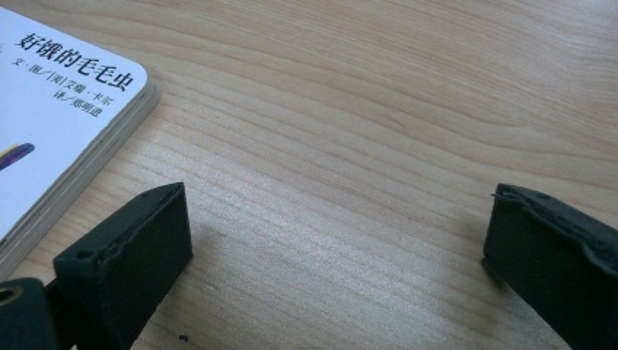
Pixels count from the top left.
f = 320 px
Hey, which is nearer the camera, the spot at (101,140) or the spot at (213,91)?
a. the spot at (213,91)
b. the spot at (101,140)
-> b
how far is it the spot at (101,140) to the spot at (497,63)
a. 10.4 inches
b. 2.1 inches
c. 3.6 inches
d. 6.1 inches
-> d
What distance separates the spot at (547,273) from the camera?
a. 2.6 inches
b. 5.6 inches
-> a
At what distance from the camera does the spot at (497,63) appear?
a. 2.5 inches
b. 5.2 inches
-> b
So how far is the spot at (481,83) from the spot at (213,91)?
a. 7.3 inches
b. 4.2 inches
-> b
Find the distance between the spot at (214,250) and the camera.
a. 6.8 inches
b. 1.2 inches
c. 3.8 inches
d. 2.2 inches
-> c
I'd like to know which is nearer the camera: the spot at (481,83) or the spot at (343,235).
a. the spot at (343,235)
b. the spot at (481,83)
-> a
